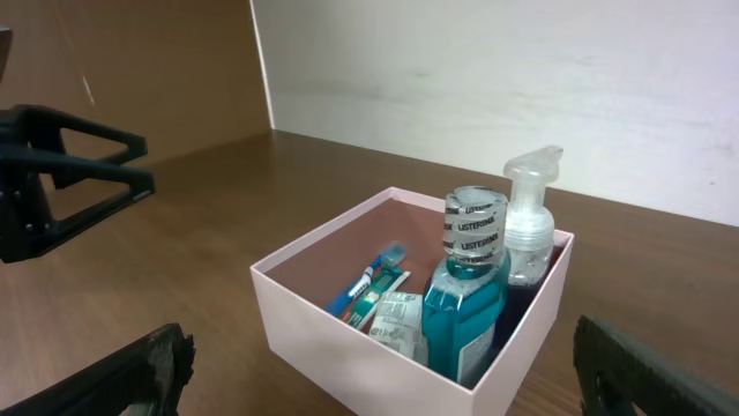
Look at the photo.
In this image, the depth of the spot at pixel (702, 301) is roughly 36.6 centimeters.
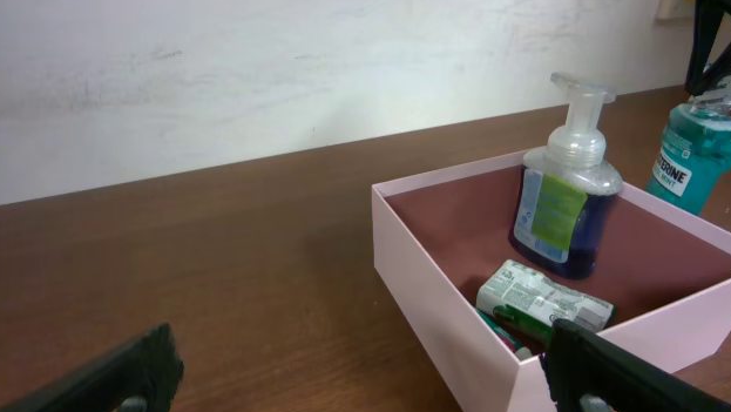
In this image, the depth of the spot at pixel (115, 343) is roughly 31.7 centimeters.
